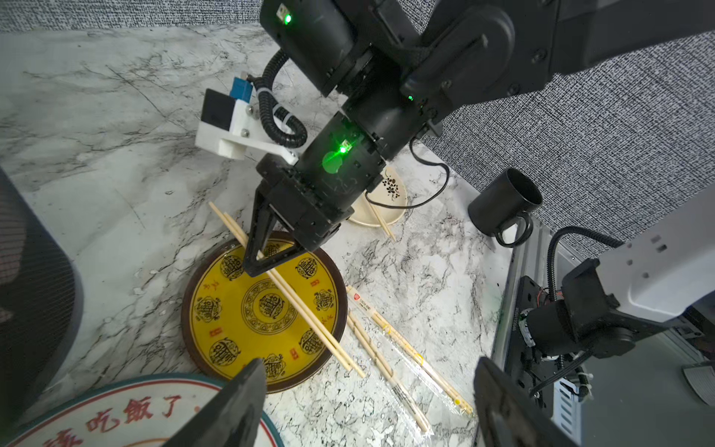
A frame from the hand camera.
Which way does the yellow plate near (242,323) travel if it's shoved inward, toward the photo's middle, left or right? Right.
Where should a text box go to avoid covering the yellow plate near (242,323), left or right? Right.
